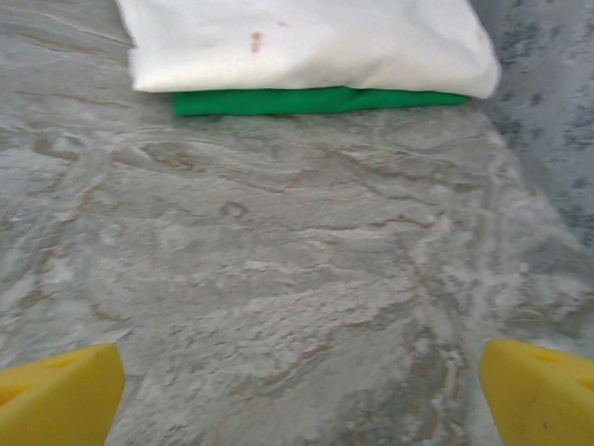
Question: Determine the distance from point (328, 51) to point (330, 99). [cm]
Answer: 3.8 cm

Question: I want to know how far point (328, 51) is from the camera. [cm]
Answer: 22.7 cm

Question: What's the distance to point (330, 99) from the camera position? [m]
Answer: 0.259 m

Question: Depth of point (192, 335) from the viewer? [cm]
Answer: 15.8 cm

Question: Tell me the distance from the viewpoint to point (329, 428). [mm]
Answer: 147 mm

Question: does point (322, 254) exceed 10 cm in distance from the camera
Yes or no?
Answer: yes

